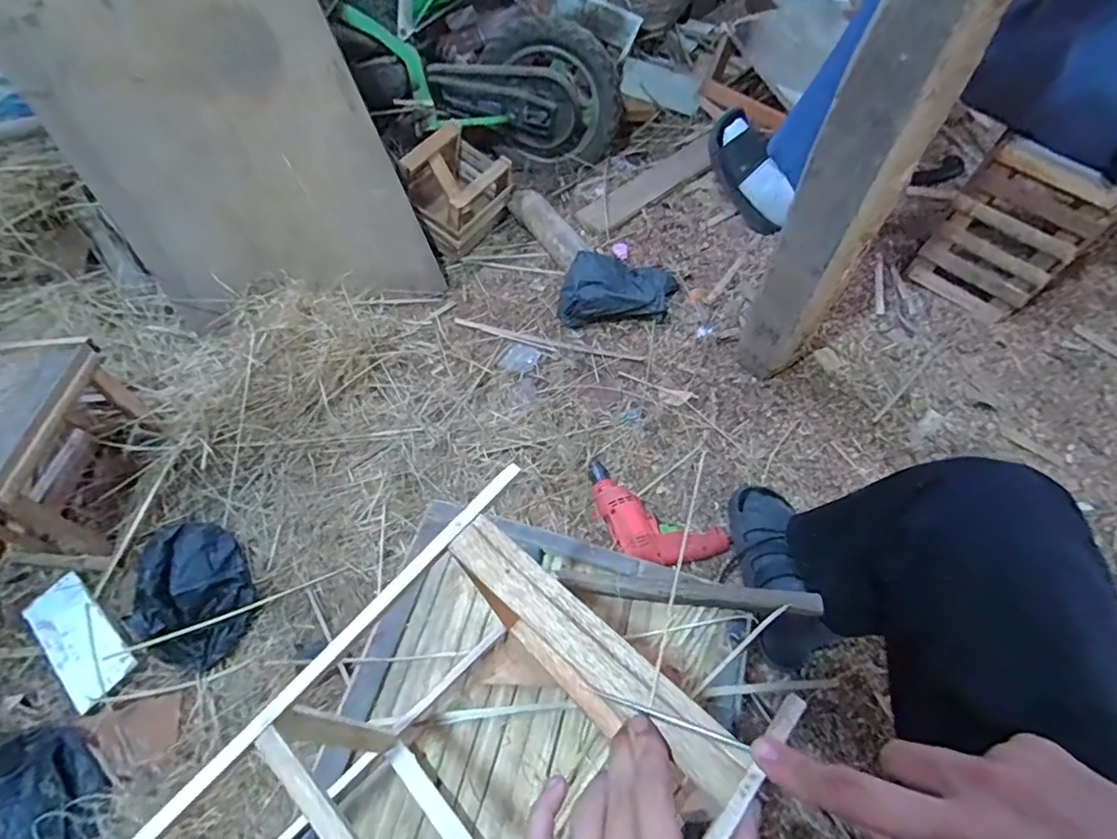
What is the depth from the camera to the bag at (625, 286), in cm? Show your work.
Edges: (560, 289), (679, 289)
Physical span across the line of sight ≈ 24.8 cm
Span in pixels = 679 − 560 = 119 px
Focal length ≈ 560 px
Distance from the camera = focal length × physical span ÷ span in pixels = 560 × 24.8 ÷ 119 = 116.7 cm
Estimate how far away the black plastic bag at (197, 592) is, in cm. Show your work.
Edges: (192, 521), (193, 671)
Physical span across the line of sight ≈ 24.0 cm
Span in pixels = √((193 − 192)² + (671 − 521)²) = 150 px
Distance from the camera = focal length × physical span ÷ span in pixels = 560 × 24.0 ÷ 150 = 89.6 cm
